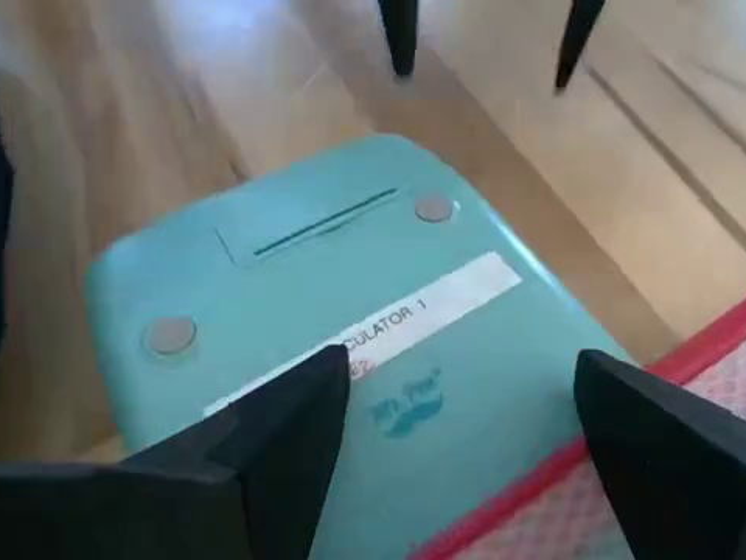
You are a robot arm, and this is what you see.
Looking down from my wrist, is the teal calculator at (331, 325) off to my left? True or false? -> True
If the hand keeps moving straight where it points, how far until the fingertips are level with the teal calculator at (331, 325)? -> Around 20 mm to go.
